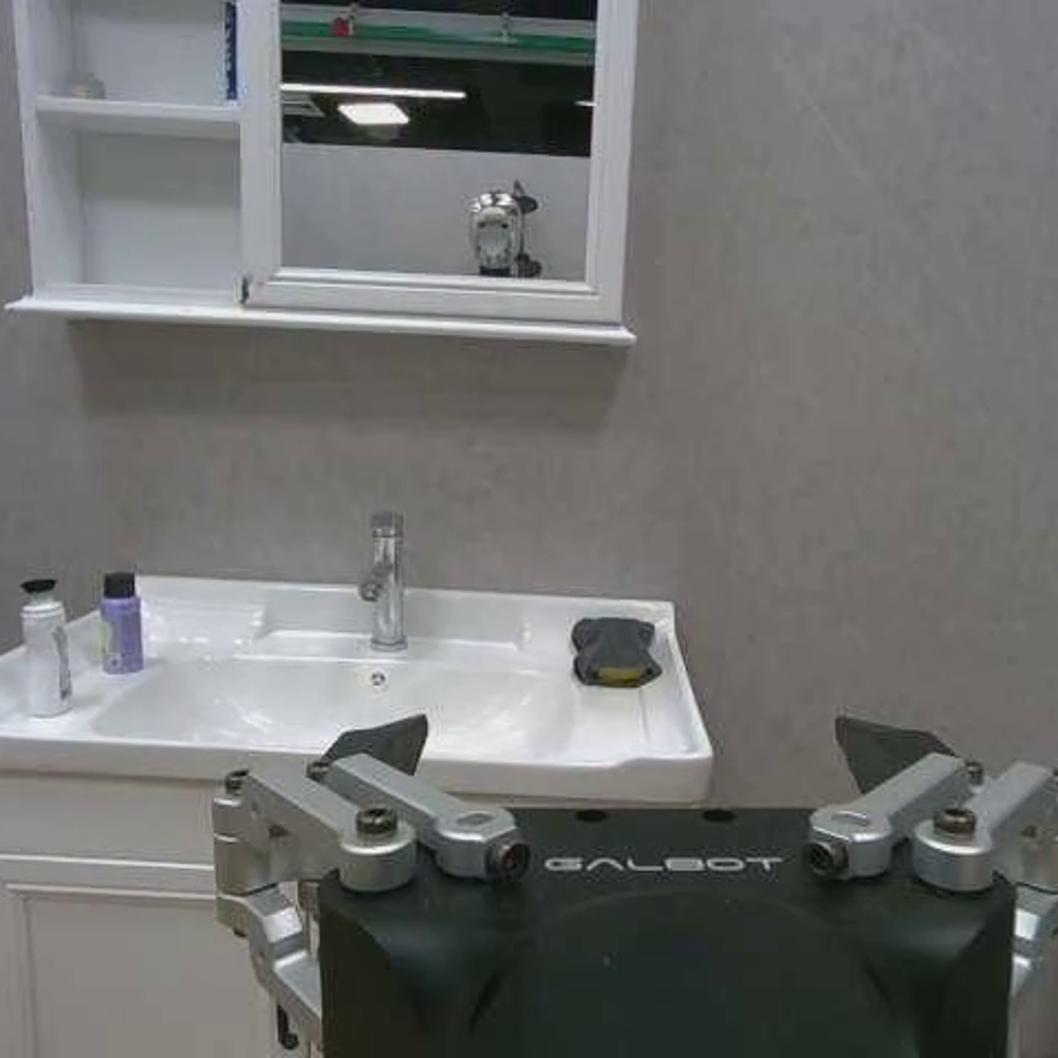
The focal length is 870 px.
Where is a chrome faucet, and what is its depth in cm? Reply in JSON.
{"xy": [384, 585], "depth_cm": 115.2}
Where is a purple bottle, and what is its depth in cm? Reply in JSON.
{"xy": [120, 585], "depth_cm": 102.5}
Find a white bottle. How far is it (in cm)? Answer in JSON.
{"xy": [45, 618], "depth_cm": 88.4}
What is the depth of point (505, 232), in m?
1.072
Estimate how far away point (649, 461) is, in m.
1.185
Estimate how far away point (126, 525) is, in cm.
122.7
